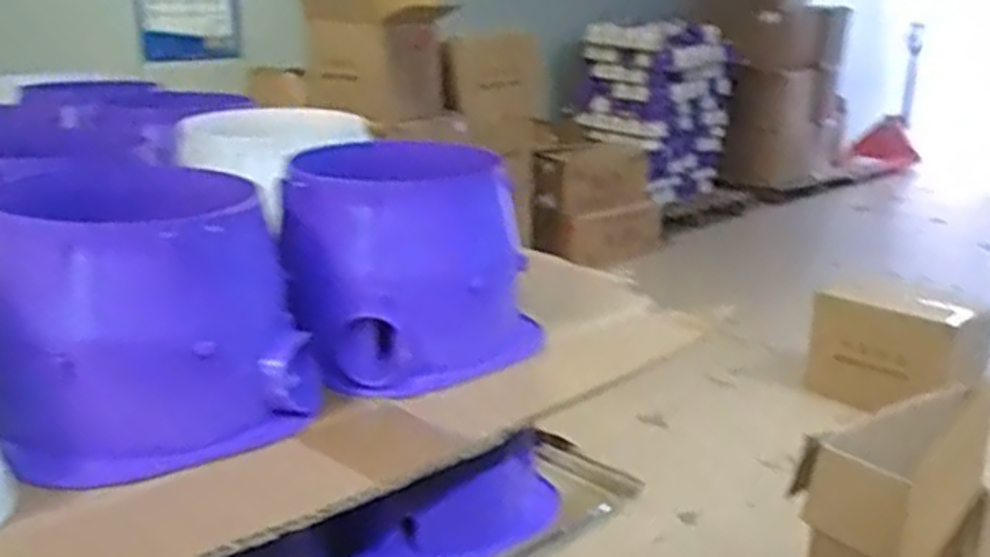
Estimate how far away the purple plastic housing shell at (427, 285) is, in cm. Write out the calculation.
Endpoints: (281, 261), (525, 261)
True size ≈ 12.0 cm
Size in the image = 525 - 281 = 244 px
Focal length ≈ 950 px
Distance from the camera = focal length * true size / size in the image = 950 * 12.0 / 244 = 46.7 cm
